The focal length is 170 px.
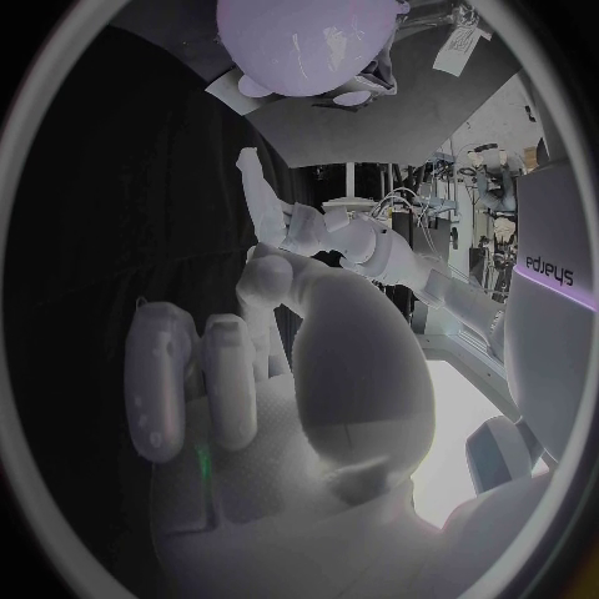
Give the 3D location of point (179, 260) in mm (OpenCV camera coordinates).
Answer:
(-420, -114, 518)

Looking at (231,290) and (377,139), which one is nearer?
(377,139)

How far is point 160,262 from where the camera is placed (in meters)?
0.44

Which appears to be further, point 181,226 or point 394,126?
point 181,226

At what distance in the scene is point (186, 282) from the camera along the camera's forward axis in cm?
56.0

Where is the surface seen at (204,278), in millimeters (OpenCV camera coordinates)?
(-382, -69, 645)

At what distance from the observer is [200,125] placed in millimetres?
483

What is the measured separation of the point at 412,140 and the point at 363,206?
1130mm

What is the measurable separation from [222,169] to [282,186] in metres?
0.77

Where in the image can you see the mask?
(261, 189)

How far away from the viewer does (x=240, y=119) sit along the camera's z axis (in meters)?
0.71

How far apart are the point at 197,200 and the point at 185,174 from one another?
4.01 inches

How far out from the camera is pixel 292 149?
1.706 ft

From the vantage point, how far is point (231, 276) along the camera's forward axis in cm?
82.8

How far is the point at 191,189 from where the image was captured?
52.1 cm

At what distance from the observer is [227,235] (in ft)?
2.53

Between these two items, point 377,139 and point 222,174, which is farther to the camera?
point 222,174

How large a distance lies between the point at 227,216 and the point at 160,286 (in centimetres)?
44.1
